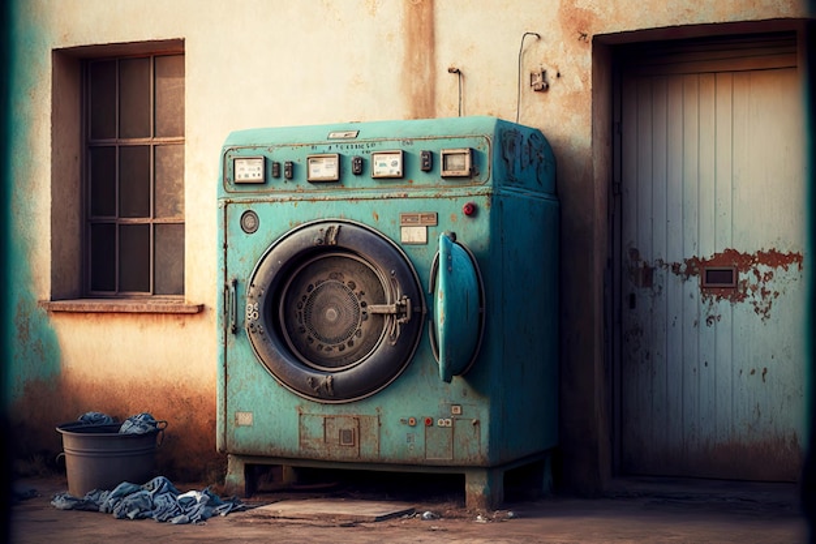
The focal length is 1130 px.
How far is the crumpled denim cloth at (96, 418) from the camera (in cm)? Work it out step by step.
Edge pixels: (78, 418), (114, 418)
Actual span ≈ 20.3 cm
Apparent span = 114 - 78 = 36 px
Depth = focal length · actual span / apparent span = 1130 · 20.3 / 36 = 637.2 cm
